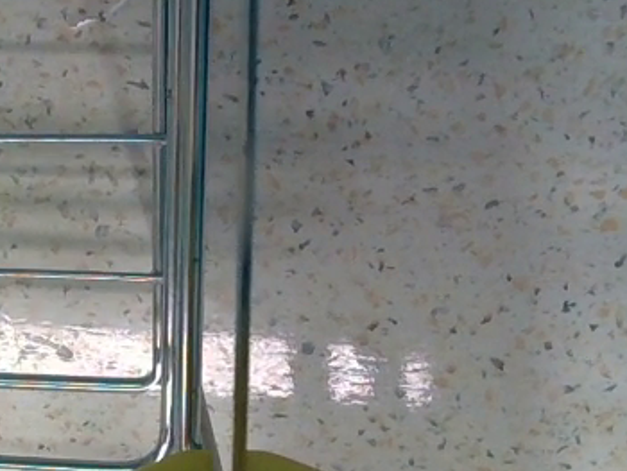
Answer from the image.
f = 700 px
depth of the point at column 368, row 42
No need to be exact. 0.17 m
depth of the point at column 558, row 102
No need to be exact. 0.17 m
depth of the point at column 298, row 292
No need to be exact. 0.18 m
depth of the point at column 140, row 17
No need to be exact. 0.16 m
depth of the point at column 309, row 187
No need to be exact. 0.18 m
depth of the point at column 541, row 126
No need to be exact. 0.18 m
